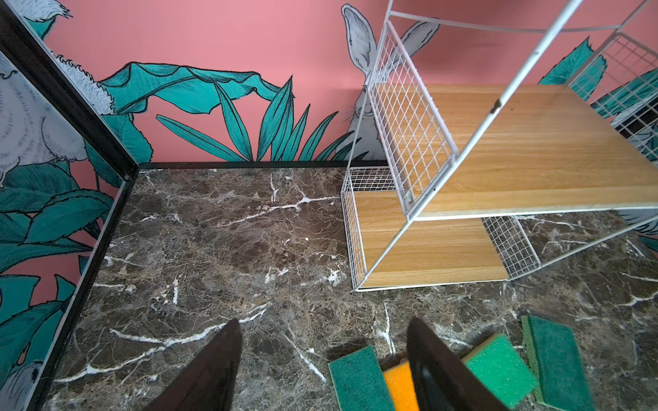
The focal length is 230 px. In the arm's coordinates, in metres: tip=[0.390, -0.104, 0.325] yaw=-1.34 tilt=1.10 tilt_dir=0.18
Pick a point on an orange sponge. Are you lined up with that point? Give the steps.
Orange sponge: pixel (396, 375)
Going straight down, the gripper lands at: (300, 366)
Error right in the image: about 0.138 m
Error up in the image: about -0.012 m
Image right, in the arm's axes = (cos(yaw), sin(yaw)) = (cos(-1.34), sin(-1.34)) = (0.229, -0.973)
Image up, in the arm's axes = (-sin(yaw), cos(yaw)) = (0.973, 0.229)
Move = error right * image right + error up * image up = 0.138 * (0.229, -0.973) + (-0.012) * (0.973, 0.229) = (0.020, -0.137) m
New position = tip + move = (0.390, -0.104) + (0.020, -0.137) = (0.410, -0.241) m
Length of the move = sqrt(0.020^2 + (-0.137)^2) = 0.138 m
Lined up (within 0.02 m)? 0.138 >= 0.02, so no
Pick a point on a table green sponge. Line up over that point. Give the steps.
Table green sponge: pixel (494, 363)
Going straight down, the gripper lands at: (300, 366)
Error right in the image: about 0.294 m
Error up in the image: about 0.002 m
Image right, in the arm's axes = (cos(yaw), sin(yaw)) = (cos(-1.34), sin(-1.34)) = (0.229, -0.973)
Image up, in the arm's axes = (-sin(yaw), cos(yaw)) = (0.973, 0.229)
Move = error right * image right + error up * image up = 0.294 * (0.229, -0.973) + 0.002 * (0.973, 0.229) = (0.069, -0.286) m
New position = tip + move = (0.390, -0.104) + (0.069, -0.286) = (0.459, -0.390) m
Length of the move = sqrt(0.069^2 + (-0.286)^2) = 0.294 m
Lined up already (within 0.02 m)? 0.294 >= 0.02, so no
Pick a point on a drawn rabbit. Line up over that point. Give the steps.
Drawn rabbit: pixel (362, 45)
Going straight down, the gripper lands at: (300, 366)
Error right in the image: about 0.080 m
Error up in the image: about 0.413 m
Image right, in the arm's axes = (cos(yaw), sin(yaw)) = (cos(-1.34), sin(-1.34)) = (0.229, -0.973)
Image up, in the arm's axes = (-sin(yaw), cos(yaw)) = (0.973, 0.229)
Move = error right * image right + error up * image up = 0.080 * (0.229, -0.973) + 0.413 * (0.973, 0.229) = (0.420, 0.017) m
New position = tip + move = (0.390, -0.104) + (0.420, 0.017) = (0.810, -0.087) m
Length of the move = sqrt(0.420^2 + 0.017^2) = 0.420 m
Lined up already (within 0.02 m)? 0.420 >= 0.02, so no
